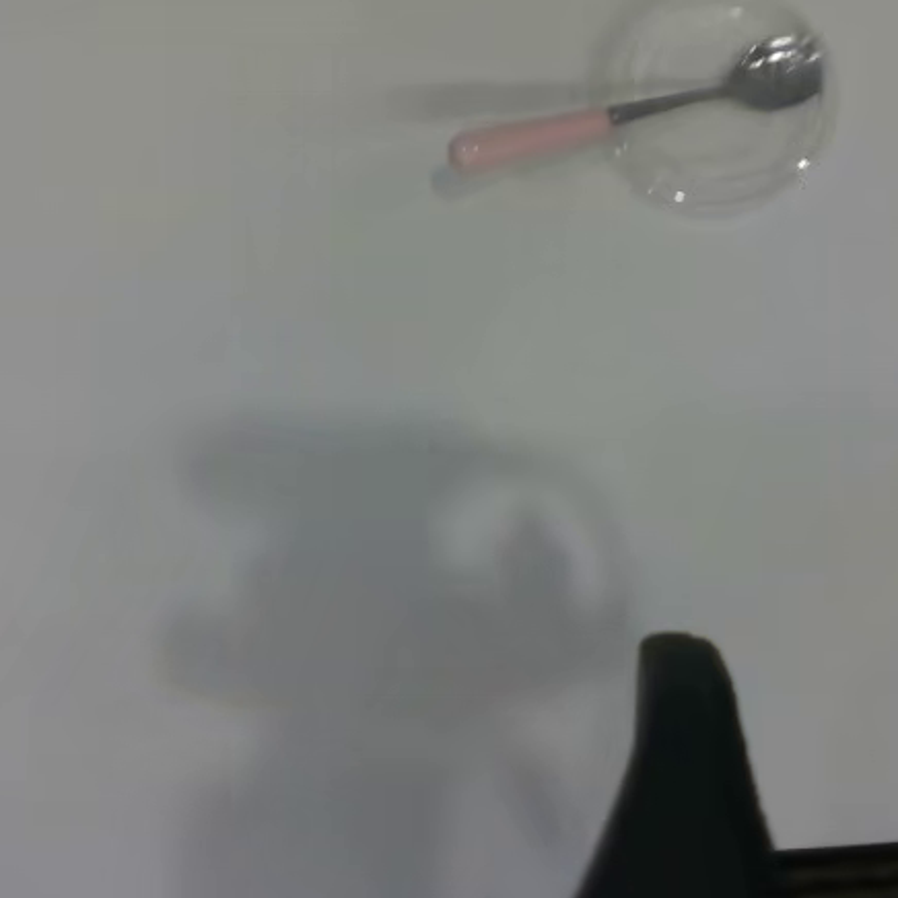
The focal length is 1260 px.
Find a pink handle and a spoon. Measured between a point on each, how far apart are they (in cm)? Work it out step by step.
Pink handle: at (478, 151), depth: about 44.1 cm
Spoon: at (775, 75), depth: about 47.3 cm
Offset in the image plane: about 11.5 cm
Depth offset = 47.3 - 44.1 = 3.2 cm
Total distance = sqrt(offset in the image plane^2 + depth offset^2) = sqrt(11.5^2 + 3.2^2) = 11.9 cm
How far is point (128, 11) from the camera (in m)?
0.46
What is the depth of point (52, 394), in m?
0.45
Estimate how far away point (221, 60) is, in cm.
46.2
